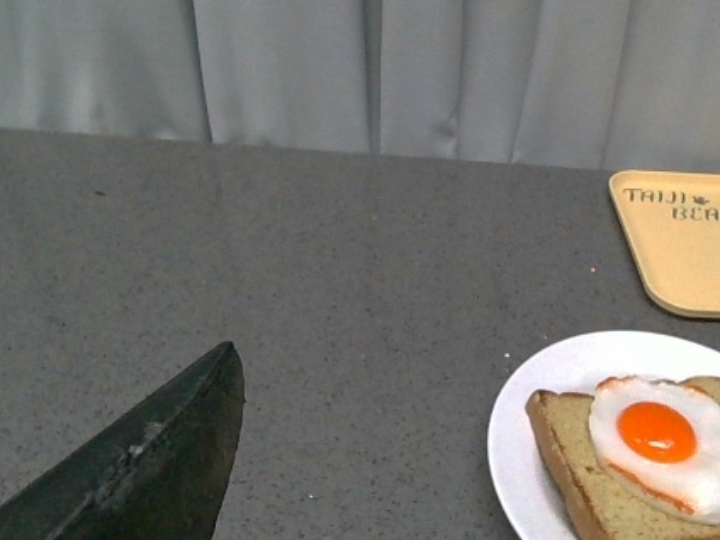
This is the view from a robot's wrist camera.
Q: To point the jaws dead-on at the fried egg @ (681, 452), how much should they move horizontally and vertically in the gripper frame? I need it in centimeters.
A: right 10.2 cm, down 19.5 cm
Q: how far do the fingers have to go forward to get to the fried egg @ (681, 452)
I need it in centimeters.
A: approx. 16.3 cm
